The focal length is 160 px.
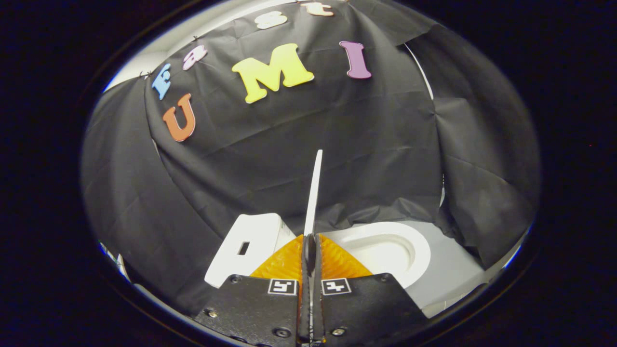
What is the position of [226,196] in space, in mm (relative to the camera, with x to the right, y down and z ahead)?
(-669, 184, 1066)

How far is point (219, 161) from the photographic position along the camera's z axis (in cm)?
91.6

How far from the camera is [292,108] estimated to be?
2.568ft

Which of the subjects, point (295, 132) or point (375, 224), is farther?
point (295, 132)

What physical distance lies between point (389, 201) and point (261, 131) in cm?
105.4

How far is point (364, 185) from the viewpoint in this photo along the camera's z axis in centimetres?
108.5

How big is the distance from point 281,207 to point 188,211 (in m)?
0.802

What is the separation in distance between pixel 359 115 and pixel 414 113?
0.365 metres

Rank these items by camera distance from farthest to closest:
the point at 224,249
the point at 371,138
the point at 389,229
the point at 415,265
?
the point at 371,138 → the point at 389,229 → the point at 224,249 → the point at 415,265

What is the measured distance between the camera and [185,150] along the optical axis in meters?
0.840

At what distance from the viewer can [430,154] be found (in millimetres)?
807

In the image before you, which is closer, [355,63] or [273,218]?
[273,218]

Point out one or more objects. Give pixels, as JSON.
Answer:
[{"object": "bowl", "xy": [385, 250]}, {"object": "lid", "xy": [314, 192]}]

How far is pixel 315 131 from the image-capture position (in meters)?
0.864

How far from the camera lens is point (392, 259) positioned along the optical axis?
38.7cm

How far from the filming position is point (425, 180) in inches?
35.14

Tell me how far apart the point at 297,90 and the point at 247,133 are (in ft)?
1.341

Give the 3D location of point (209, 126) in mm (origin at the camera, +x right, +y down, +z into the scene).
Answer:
(-660, -362, 785)
